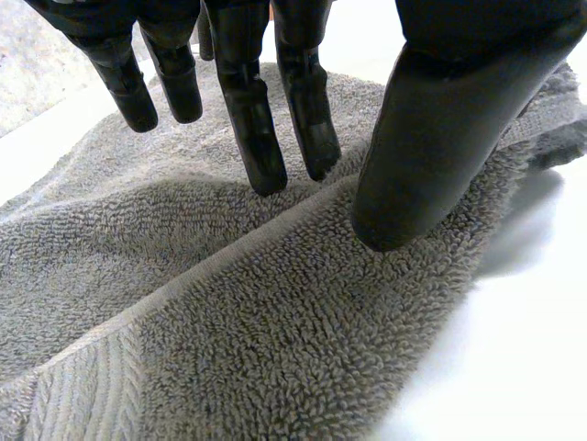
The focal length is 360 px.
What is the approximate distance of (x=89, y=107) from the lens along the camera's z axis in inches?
23.69

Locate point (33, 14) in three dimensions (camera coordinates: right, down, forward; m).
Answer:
(-0.523, -0.419, 0.717)

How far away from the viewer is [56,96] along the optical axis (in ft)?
2.46

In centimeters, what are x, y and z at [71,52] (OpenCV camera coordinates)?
(-49.1, -37.7, 78.7)

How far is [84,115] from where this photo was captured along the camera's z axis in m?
0.56

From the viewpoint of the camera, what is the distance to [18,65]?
68.7cm

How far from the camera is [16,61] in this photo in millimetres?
683

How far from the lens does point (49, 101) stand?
28.96 inches

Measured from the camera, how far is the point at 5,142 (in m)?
0.60

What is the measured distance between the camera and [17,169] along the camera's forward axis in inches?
16.79

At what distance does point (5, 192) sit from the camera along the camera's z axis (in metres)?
0.37
